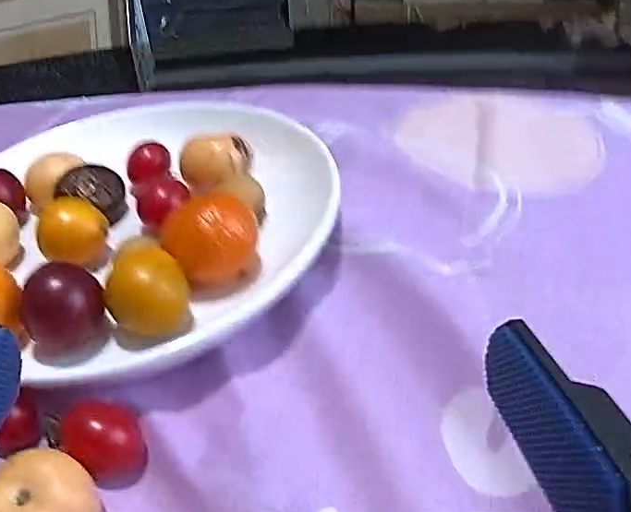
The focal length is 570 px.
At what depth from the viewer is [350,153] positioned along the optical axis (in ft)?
1.224

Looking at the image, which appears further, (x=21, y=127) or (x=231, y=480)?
(x=21, y=127)

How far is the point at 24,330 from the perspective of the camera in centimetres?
23.8

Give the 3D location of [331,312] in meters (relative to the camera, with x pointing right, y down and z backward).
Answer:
(0.007, 0.026, -0.256)

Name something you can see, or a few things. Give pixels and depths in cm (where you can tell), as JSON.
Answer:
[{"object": "white plate", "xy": [308, 227]}, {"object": "pale orange fruit", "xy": [42, 506], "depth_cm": 15.7}]

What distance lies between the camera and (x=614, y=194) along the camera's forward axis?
0.310m

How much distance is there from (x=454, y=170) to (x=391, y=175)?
42mm

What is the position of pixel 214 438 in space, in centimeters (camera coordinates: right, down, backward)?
(-3.7, 7.1, -20.7)

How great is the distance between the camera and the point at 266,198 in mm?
325

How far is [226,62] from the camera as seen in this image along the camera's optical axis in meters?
1.438

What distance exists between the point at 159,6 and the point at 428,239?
4.326 ft

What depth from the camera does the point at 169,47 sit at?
1.418 m

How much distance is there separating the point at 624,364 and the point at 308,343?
0.453 ft

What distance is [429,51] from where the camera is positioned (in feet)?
4.397

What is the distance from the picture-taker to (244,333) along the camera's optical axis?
0.818 ft

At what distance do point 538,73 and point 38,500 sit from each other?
1.409 m

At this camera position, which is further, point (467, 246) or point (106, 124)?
point (106, 124)

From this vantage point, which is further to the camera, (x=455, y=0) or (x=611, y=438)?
(x=455, y=0)
